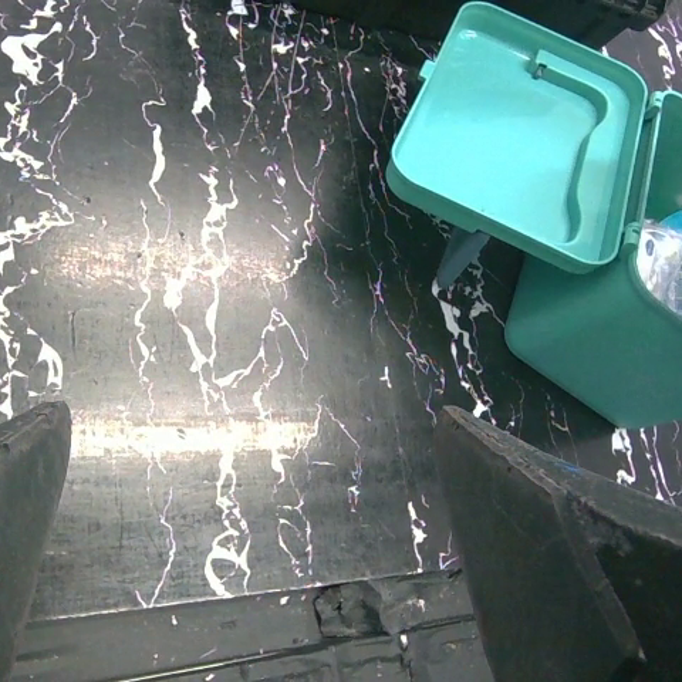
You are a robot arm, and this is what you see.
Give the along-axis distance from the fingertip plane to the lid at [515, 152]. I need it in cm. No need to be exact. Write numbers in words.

thirty-one centimetres

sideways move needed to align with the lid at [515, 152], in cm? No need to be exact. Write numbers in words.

nineteen centimetres right

